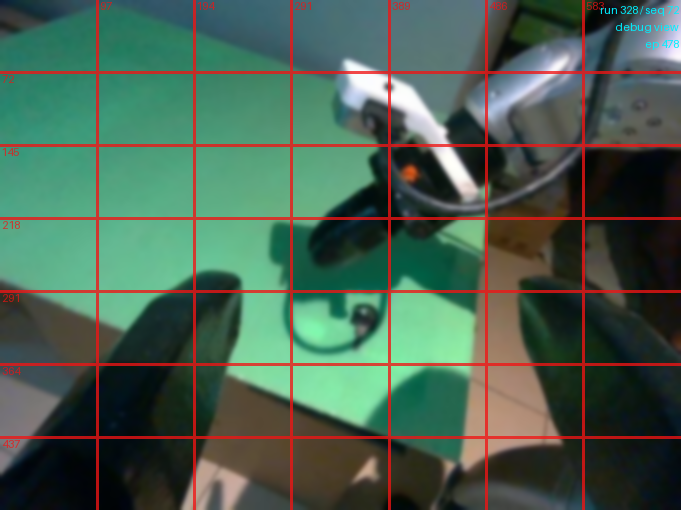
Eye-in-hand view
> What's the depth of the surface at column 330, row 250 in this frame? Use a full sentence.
The estimated depth of the surface at column 330, row 250 from the camera is 29.4 cm.
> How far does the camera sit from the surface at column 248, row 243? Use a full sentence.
The range from the camera to the surface at column 248, row 243 is 37.2 cm.
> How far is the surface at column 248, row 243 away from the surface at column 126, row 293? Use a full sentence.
Measured in 3D, the distance from the surface at column 248, row 243 to the surface at column 126, row 293 is 10.3 cm.
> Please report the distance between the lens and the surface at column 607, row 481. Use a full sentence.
The distance from the camera to the surface at column 607, row 481 is 7.0 cm.
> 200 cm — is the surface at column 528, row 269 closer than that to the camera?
yes
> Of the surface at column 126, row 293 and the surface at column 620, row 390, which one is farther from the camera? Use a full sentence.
From the camera's viewpoint, the farther of the surface at column 620, row 390 and the surface at column 126, row 293 is the surface at column 126, row 293.
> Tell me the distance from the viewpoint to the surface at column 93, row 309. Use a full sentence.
The depth at the surface at column 93, row 309 is 30.4 cm.
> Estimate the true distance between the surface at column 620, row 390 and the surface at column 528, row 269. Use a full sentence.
The Euclidean distance from the surface at column 620, row 390 to the surface at column 528, row 269 measures 116.6 cm.
